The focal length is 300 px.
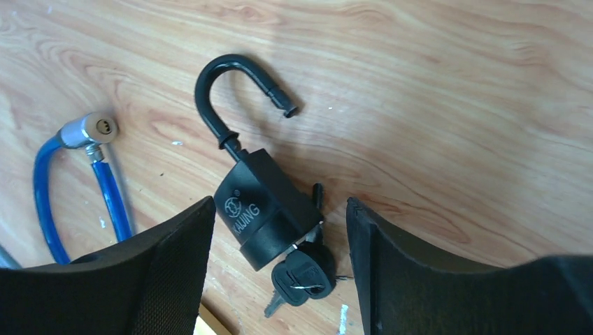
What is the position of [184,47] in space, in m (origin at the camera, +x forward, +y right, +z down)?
(0.181, -0.066, -0.072)

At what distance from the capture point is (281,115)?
0.159 meters

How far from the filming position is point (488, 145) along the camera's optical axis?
0.116 meters

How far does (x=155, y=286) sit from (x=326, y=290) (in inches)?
3.50

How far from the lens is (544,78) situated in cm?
10.2

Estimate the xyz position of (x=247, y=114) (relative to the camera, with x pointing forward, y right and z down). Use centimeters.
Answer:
(17.0, -2.6, -2.9)

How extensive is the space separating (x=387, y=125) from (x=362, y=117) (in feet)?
0.039

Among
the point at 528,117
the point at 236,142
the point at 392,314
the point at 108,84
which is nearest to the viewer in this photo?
the point at 392,314

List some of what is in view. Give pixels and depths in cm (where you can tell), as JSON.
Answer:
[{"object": "black-headed key", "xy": [302, 273], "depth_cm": 15.3}, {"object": "wooden table", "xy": [454, 105], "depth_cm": 11.8}, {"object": "blue cable lock", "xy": [108, 195]}, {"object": "black padlock", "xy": [266, 206], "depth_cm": 14.1}]

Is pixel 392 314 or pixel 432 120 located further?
pixel 432 120

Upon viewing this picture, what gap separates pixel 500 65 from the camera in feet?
0.352

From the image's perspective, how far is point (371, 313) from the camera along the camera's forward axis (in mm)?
102

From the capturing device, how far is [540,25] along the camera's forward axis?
3.91 inches

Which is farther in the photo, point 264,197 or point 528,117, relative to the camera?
point 264,197

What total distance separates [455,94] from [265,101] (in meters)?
0.091

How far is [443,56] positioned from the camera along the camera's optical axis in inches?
4.54

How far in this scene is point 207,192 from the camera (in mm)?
206

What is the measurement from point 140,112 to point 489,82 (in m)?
0.215
